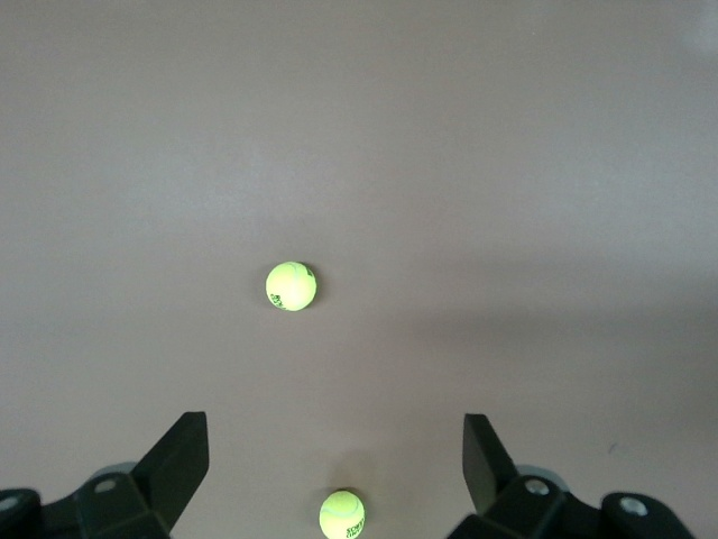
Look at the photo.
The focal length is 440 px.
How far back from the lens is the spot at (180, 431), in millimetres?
Seen from the camera, the spot at (180, 431) lies at a depth of 143 millimetres.
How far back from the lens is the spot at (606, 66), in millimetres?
Seen from the camera, the spot at (606, 66) lies at a depth of 593 millimetres.
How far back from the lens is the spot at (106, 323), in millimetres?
Seen from the camera, the spot at (106, 323) lies at a depth of 649 millimetres.
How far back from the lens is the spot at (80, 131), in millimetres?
Seen from the camera, the spot at (80, 131) lies at a depth of 614 millimetres.
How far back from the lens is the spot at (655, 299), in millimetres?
Seen from the camera, the spot at (655, 299) lies at a depth of 631 millimetres.
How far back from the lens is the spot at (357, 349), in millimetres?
Seen from the camera, the spot at (357, 349) lies at a depth of 648 millimetres.
